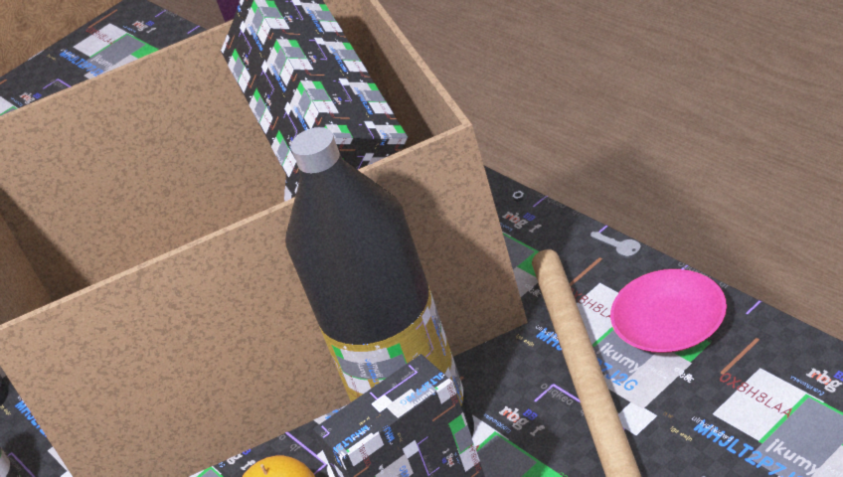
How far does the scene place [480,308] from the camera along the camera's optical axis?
1.177 metres

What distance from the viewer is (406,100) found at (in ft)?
4.235

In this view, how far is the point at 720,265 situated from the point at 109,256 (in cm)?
123.6

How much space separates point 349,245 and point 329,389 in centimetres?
24.7

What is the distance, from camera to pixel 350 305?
38.71 inches

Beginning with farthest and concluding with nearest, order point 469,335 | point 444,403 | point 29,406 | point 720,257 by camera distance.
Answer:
point 720,257 → point 469,335 → point 29,406 → point 444,403

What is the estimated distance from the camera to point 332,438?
3.001ft

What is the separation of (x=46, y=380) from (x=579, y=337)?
1.402 ft

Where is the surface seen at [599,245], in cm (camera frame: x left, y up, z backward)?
(-16.2, -0.7, -125.6)

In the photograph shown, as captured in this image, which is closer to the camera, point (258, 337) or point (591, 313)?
point (258, 337)

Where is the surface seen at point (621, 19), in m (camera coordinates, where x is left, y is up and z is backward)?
(-0.423, 0.463, -2.921)

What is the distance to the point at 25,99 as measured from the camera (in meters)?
1.710

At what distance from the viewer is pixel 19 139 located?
1267 millimetres

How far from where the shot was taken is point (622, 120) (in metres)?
2.662

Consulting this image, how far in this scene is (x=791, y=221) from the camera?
234.3cm

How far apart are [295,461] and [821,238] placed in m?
1.443

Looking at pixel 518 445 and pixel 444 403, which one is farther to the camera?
pixel 518 445
